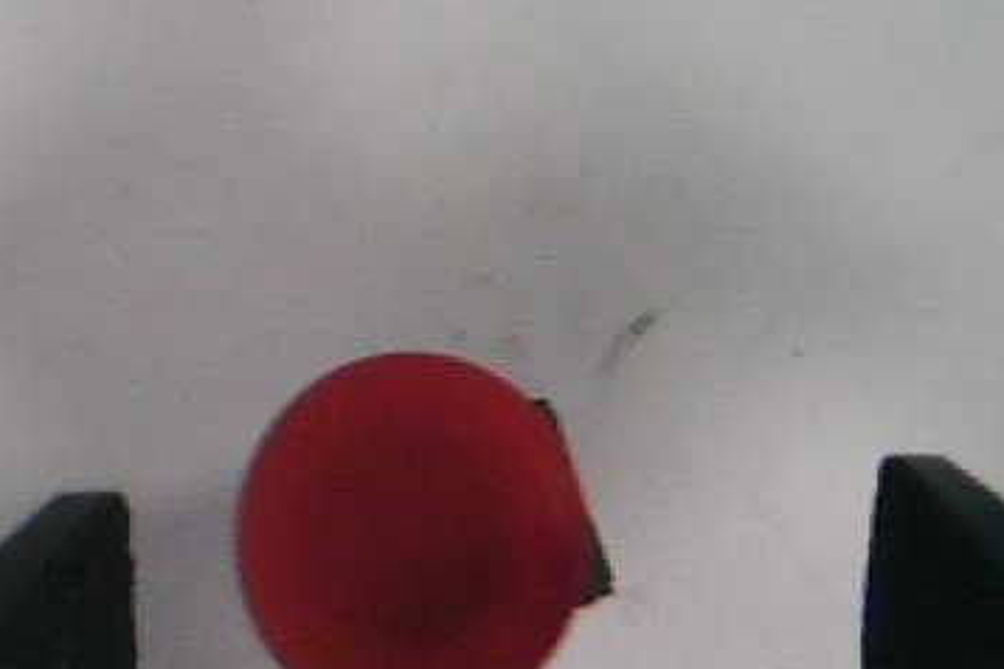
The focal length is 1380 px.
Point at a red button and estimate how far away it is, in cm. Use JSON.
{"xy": [412, 524], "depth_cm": 15.8}
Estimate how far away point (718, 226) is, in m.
0.233
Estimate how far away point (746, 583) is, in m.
0.220
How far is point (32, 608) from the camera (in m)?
0.089
